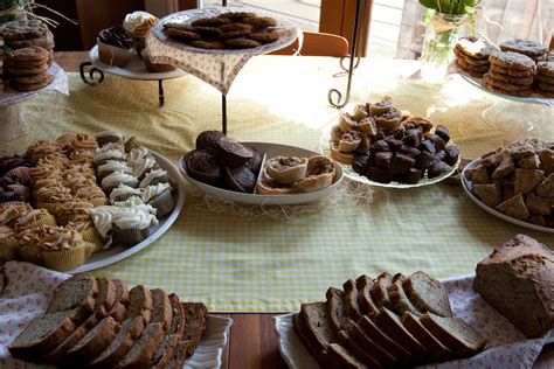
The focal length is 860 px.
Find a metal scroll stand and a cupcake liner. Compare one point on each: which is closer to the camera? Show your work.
Metal scroll stand: pixel (101, 79), depth ≈ 190.0 cm
Cupcake liner: pixel (68, 257), depth ≈ 125.7 cm
Depths: 125.7 < 190.0
Closer to the camera: cupcake liner
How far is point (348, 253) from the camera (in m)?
1.37
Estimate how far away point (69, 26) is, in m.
2.59
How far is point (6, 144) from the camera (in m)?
1.62
